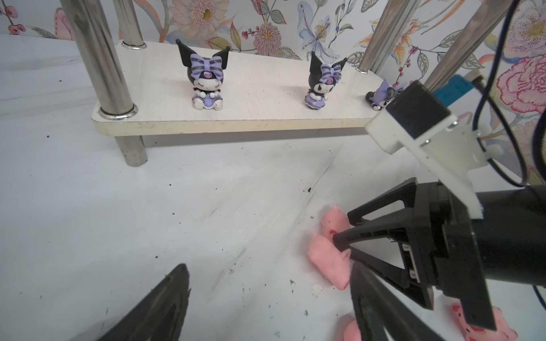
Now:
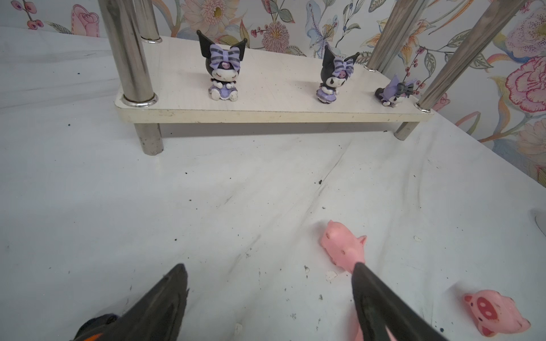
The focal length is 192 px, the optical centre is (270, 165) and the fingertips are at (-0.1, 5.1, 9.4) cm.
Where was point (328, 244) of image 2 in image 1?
[315, 256]
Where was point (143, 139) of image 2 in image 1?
[124, 151]
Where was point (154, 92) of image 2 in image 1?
[134, 103]
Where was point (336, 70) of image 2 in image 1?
[323, 76]
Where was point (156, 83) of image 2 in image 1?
[137, 94]
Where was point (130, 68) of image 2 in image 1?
[105, 81]
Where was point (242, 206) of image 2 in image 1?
[228, 218]
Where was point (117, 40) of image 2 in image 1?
[88, 53]
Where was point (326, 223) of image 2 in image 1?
[313, 233]
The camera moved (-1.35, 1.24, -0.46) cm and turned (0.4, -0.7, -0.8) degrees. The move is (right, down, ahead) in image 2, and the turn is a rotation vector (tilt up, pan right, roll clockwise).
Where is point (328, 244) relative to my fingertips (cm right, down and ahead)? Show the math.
In image 1: (315, 256)
Lens distortion: small, but non-square pixels can throw off triangulation
Estimated depth: about 19.2 cm
Right of the camera: about 5.8 cm
Down from the camera: about 7.4 cm
From the fingertips = (right, down, depth) - fingertips = (5.8, 7.4, 19.2) - (-0.1, 5.1, 9.4) = (5.9, 2.3, 9.8) cm
Would the fingertips close on that exact spot? no
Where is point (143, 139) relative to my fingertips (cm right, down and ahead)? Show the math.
In image 1: (124, 151)
Lens distortion: small
With the camera's turn undone = (124, 151) rotated by (-0.4, 0.7, 0.8) degrees = (128, 150)
Parallax in x = 128 - 143 = -15 px
Pixels from centre = 128 - 270 = -142 px
Depth = (focal length * move right - pixels from centre * move ahead) / parallax = (192 * (-1.35) - (-142) * (-0.46)) / (-15) = (-259.2 - 65.32) / (-15) = -324.52 / (-15) = 21.6 cm
Right of the camera: about -14.3 cm
Down from the camera: about -2.7 cm
From the fingertips = (right, down, depth) - fingertips = (-14.3, -2.7, 21.6) - (-0.1, 5.1, 9.4) = (-14.2, -7.8, 12.2) cm
Would the fingertips close on that exact spot? no
